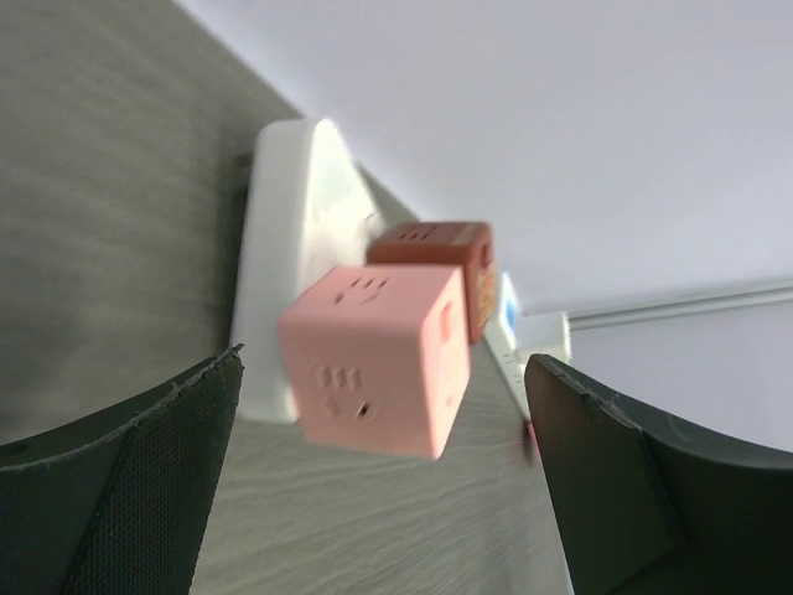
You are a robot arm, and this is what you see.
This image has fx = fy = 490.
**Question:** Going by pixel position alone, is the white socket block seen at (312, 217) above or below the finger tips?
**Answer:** above

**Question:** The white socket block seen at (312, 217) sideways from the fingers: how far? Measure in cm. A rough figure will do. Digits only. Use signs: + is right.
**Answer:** -3

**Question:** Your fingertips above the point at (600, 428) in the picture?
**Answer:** yes

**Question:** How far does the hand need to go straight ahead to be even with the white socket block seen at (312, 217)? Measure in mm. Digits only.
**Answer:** 78

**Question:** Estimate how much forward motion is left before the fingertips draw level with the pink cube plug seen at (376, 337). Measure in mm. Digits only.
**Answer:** 16

